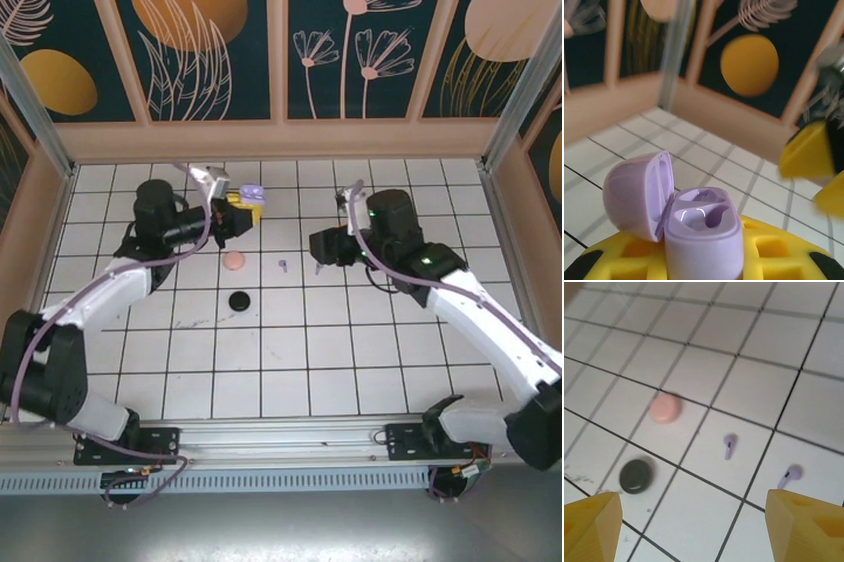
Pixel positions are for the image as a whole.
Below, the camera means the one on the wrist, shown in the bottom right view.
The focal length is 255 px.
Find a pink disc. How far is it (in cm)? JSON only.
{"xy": [665, 407], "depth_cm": 39.0}
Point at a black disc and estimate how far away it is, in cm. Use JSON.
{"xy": [636, 475], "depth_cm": 35.8}
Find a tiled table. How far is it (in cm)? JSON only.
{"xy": [790, 401], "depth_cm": 34.9}
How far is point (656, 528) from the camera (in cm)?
33.0
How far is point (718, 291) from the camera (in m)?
0.49
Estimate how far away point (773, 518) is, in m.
0.09
